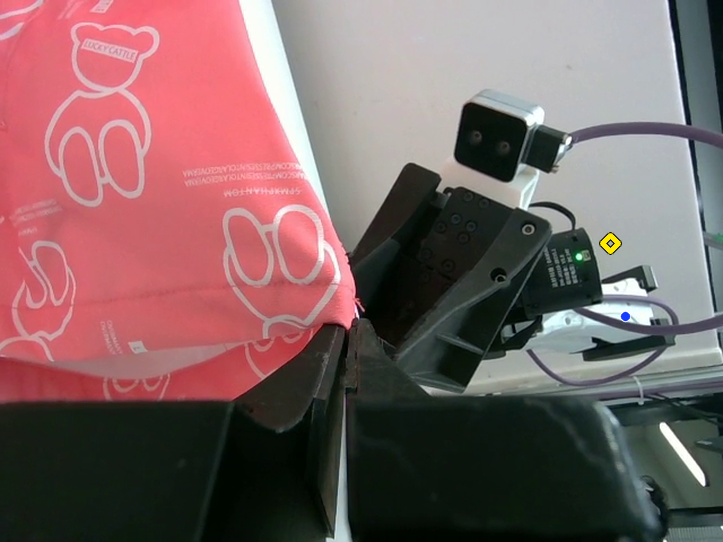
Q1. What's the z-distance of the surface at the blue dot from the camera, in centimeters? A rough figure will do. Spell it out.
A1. forty-four centimetres

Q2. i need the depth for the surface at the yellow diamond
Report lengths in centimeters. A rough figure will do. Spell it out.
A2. sixty-eight centimetres

